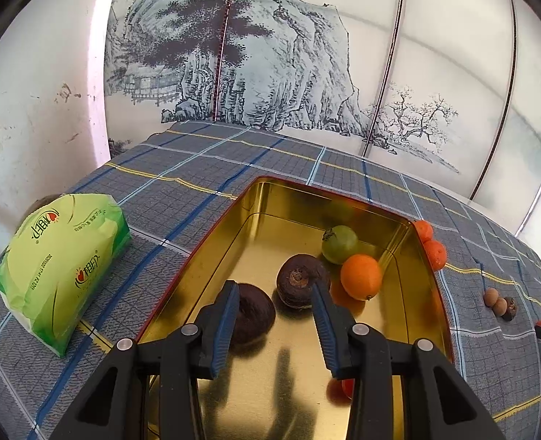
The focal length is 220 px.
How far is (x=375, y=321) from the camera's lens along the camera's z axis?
15.9 centimetres

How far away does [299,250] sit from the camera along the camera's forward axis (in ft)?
0.711

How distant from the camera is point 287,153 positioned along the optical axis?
0.447 metres

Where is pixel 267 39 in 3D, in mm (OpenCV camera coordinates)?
(-12, -514, 483)

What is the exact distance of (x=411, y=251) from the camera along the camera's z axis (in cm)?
18.8

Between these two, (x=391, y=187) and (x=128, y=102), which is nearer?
(x=391, y=187)

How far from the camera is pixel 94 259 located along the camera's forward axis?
4.97 inches

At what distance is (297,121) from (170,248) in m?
0.572

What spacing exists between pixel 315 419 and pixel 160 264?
6.64 inches

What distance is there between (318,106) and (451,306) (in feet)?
1.990

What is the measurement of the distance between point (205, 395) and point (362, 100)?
2.389 ft

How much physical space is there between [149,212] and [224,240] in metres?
0.116

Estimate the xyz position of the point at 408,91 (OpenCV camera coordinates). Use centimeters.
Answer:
(41.6, -39.9, 50.8)

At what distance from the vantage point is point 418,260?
0.565 feet

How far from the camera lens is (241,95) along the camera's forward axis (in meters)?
0.598

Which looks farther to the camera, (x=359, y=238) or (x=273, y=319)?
(x=359, y=238)

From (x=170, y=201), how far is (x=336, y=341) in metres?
0.242

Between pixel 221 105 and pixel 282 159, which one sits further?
pixel 221 105

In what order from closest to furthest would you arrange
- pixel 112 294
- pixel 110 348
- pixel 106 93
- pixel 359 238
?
pixel 110 348, pixel 112 294, pixel 359 238, pixel 106 93

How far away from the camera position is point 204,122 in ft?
1.914

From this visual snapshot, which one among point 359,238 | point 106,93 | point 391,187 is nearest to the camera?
point 359,238

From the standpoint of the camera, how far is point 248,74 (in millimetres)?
556

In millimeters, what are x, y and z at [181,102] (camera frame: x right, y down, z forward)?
(-288, -383, 615)
